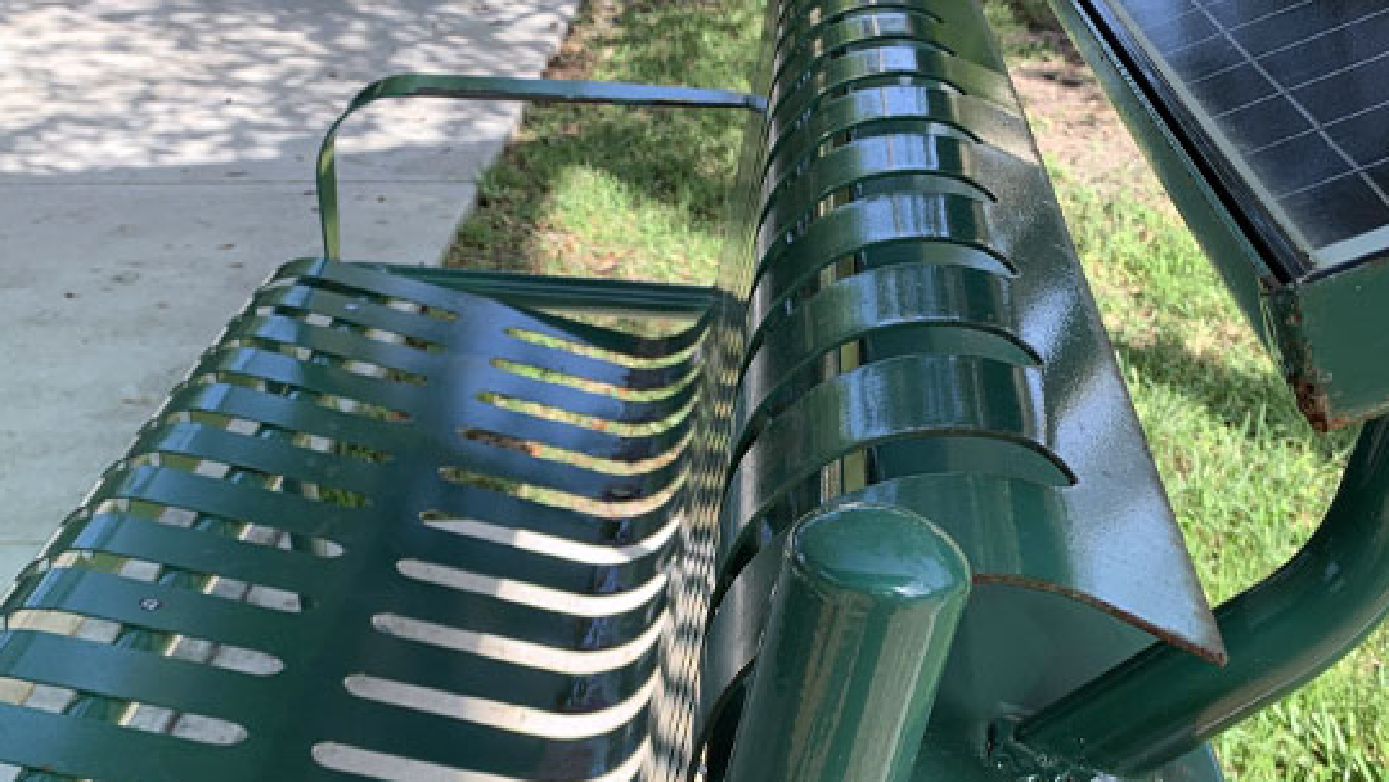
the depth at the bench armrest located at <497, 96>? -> 2.74m
